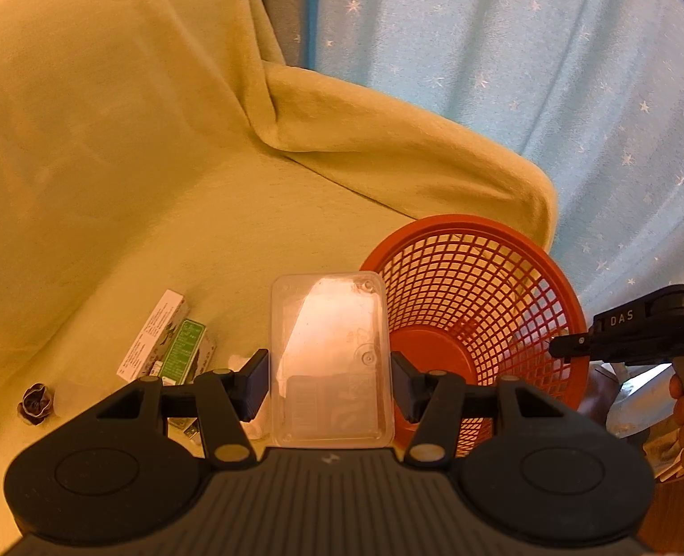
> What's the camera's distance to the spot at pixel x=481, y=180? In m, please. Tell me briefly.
The distance between the lens and the spot at pixel x=481, y=180 is 0.431 metres.
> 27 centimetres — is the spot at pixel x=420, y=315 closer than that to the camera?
no
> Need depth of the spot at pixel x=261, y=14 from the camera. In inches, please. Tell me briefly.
In this image, the depth of the spot at pixel x=261, y=14 is roughly 16.1 inches.
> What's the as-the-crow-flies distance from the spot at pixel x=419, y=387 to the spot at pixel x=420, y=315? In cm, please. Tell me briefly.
Going straight from the spot at pixel x=419, y=387 to the spot at pixel x=420, y=315 covers 30.0 centimetres.
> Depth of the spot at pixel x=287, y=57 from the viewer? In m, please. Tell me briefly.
The spot at pixel x=287, y=57 lies at roughly 0.535 metres from the camera.
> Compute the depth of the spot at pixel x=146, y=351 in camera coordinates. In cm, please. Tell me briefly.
From the viewpoint of this photo, the spot at pixel x=146, y=351 is 29.2 centimetres away.
